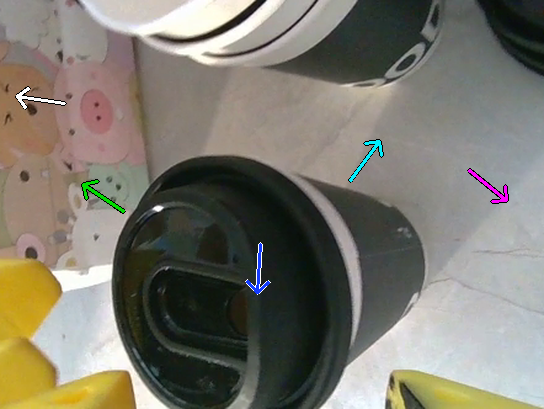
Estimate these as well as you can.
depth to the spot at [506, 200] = 20.9 centimetres
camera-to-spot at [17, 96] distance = 25.3 centimetres
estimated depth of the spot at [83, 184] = 27.5 centimetres
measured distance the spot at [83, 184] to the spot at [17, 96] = 5.7 centimetres
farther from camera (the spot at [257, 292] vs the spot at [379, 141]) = the spot at [379, 141]
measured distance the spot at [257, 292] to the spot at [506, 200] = 13.5 centimetres
